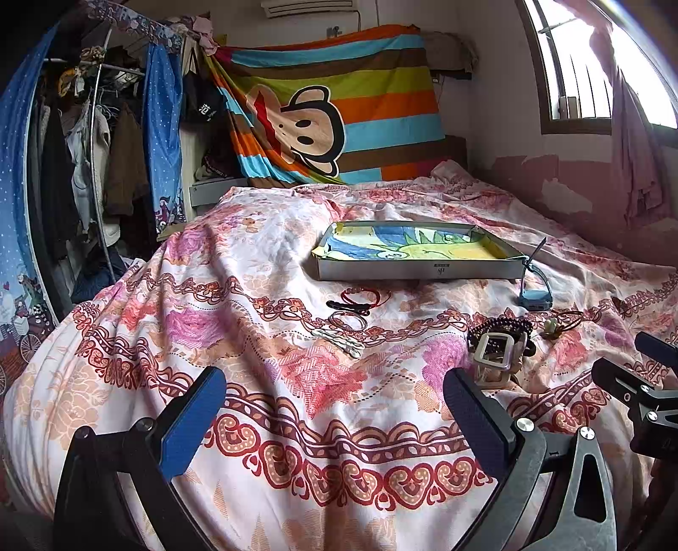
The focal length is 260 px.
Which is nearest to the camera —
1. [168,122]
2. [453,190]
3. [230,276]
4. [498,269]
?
[230,276]

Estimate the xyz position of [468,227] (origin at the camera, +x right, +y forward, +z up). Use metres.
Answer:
(0.317, 0.549, 0.162)

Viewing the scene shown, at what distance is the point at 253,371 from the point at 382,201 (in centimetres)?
116.6

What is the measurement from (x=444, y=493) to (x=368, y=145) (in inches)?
72.52

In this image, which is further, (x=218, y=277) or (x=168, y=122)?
(x=168, y=122)

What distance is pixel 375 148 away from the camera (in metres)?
1.564

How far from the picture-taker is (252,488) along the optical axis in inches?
4.20

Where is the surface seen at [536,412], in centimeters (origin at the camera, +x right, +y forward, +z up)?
(14.7, 13.4, -8.5)

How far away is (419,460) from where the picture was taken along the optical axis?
0.415ft

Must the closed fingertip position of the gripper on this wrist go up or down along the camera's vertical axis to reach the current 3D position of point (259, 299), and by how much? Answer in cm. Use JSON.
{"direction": "up", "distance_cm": 3.0}

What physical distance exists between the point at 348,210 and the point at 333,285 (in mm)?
629

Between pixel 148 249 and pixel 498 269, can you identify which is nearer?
pixel 498 269

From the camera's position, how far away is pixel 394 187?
1.412 m

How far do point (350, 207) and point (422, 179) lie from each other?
837 millimetres

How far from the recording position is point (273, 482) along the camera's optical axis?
0.369ft

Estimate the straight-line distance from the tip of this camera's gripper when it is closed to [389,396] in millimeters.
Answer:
69

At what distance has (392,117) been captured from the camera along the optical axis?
57.63 inches

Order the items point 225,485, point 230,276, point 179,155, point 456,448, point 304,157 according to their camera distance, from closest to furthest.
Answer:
point 225,485, point 456,448, point 230,276, point 179,155, point 304,157

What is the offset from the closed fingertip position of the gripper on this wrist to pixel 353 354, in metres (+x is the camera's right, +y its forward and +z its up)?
(0.018, 0.130, -0.025)

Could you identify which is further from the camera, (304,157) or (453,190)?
(304,157)

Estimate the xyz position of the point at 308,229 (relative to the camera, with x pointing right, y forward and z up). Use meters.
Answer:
(-0.054, 0.511, 0.133)

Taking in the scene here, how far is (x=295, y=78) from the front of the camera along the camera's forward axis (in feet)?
4.082

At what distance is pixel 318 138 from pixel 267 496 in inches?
71.07

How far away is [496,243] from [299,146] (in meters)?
1.446

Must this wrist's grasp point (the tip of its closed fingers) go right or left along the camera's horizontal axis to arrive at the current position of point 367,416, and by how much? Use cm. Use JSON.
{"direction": "right", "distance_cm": 2.2}

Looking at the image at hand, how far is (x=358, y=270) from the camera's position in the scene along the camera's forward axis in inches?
14.72

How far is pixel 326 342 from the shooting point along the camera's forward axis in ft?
0.847
